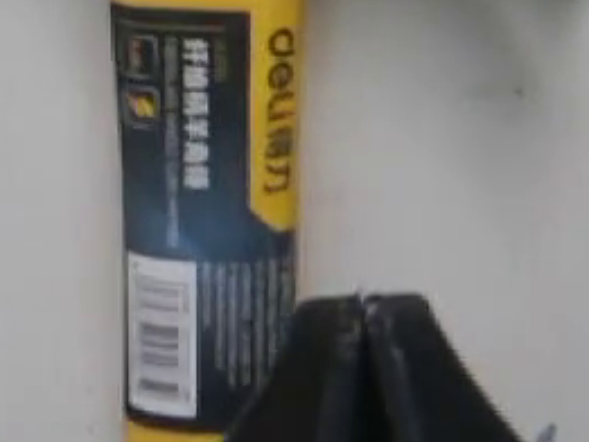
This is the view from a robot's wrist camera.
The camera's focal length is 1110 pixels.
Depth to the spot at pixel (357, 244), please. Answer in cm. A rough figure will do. 17
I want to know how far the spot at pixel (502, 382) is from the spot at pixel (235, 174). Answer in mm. 62
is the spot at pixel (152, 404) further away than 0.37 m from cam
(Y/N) N
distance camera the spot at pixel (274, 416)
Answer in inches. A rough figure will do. 4
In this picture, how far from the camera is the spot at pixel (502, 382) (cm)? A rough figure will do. 18
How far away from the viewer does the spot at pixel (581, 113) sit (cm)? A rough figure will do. 16
